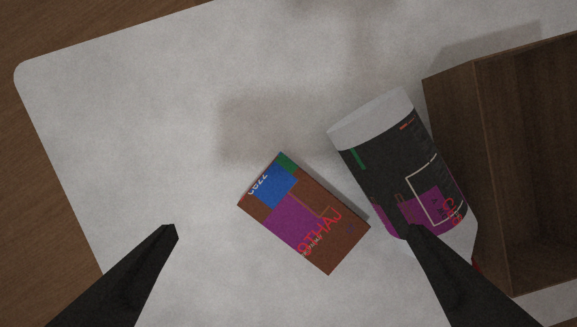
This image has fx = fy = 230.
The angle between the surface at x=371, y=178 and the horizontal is 54 degrees.
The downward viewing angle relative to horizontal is 83 degrees.
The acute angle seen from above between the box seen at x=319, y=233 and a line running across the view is 40 degrees.
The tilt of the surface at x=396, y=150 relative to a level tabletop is 10 degrees.
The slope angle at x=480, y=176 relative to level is 90 degrees.
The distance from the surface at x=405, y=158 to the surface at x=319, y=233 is 90 millimeters.
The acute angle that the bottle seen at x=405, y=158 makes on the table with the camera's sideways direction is 57 degrees.
